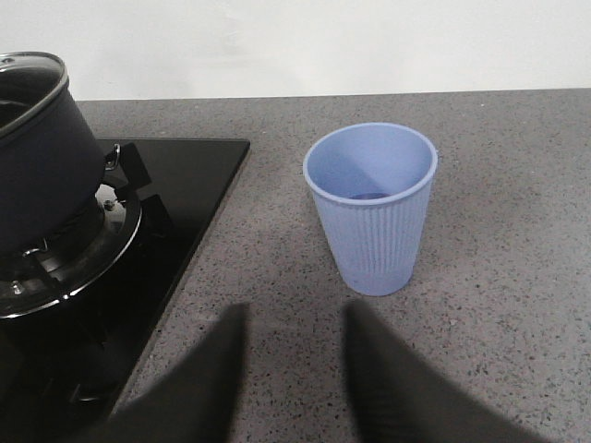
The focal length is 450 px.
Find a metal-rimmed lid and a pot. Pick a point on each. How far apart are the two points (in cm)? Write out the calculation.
Metal-rimmed lid: at (33, 77), depth ≈ 35.4 cm
Pot: at (52, 157), depth ≈ 32.8 cm
Difference in the image plane ≈ 7.0 cm
Depth difference = 35.4 - 32.8 = 2.6 cm
Straight-line distance = √(difference in the image plane² + depth difference²) = √(7.0² + 2.6²) = 7.5 cm
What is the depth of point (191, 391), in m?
0.074
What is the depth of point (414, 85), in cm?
52.6
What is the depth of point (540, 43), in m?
0.466
